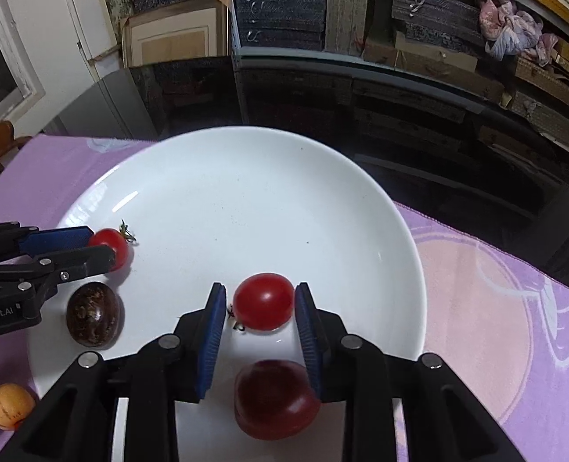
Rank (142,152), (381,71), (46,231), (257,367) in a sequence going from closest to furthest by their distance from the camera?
(257,367) → (46,231) → (142,152) → (381,71)

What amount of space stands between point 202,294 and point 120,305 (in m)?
0.06

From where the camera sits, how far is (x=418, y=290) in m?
0.13

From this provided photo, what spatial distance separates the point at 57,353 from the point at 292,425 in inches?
6.08

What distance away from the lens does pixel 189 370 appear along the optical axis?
6.6 cm

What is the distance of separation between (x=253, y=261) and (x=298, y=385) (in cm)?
9.1

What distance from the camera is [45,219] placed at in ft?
0.70

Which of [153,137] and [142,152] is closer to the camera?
[142,152]

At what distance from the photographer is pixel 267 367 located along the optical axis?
0.10 m

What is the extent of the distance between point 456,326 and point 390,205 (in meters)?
0.09

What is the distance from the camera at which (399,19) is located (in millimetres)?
716

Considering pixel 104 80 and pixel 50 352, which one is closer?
pixel 50 352

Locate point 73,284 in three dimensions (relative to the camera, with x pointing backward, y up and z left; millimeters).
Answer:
(-154, -42, 158)

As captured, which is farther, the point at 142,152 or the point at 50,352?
the point at 142,152

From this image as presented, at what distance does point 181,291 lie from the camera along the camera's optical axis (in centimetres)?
16.0

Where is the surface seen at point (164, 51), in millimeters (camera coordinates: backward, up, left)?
(-985, 861, 554)

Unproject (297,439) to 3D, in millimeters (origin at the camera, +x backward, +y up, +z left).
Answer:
(-104, -103, -9)

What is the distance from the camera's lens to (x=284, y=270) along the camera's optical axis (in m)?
0.17

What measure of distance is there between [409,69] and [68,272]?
3.871ft

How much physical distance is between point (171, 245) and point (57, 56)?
1.40 meters

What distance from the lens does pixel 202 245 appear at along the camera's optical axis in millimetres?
179

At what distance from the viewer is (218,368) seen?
0.436 ft

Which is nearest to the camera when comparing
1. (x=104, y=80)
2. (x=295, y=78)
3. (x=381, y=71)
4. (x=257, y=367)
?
(x=257, y=367)
